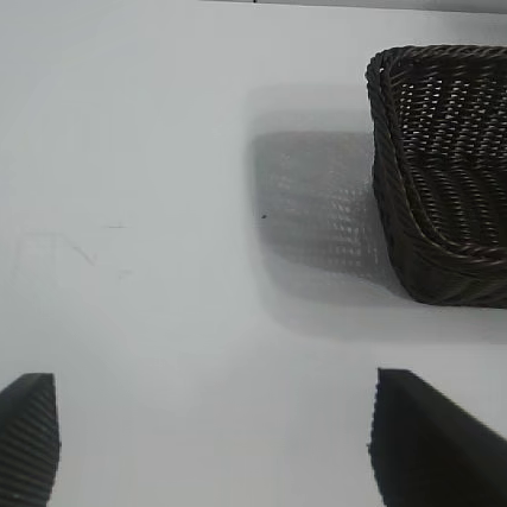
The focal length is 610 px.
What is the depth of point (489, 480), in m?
0.082
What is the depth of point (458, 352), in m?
0.409
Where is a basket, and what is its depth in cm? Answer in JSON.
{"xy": [481, 127], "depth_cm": 48.6}
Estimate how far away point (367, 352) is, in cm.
40.4
